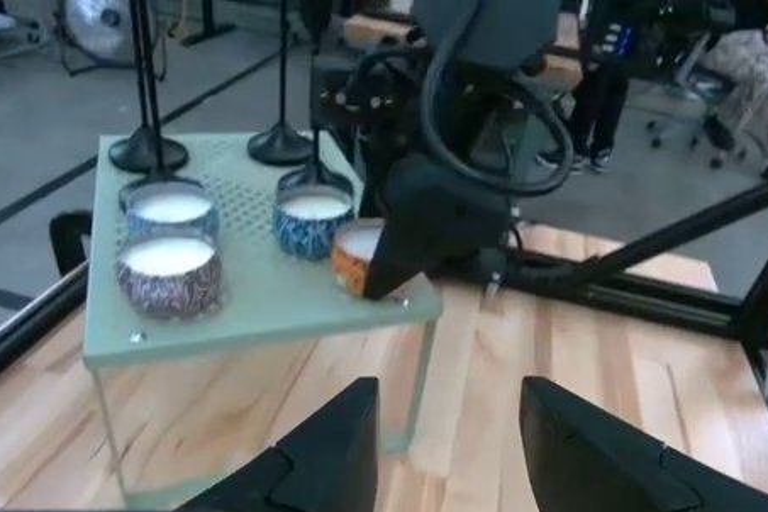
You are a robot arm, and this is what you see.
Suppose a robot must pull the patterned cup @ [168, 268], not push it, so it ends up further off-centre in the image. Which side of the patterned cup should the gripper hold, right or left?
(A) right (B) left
B

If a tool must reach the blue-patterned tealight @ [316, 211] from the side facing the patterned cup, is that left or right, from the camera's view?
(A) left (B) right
A

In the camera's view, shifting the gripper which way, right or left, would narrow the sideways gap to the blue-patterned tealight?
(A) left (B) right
A

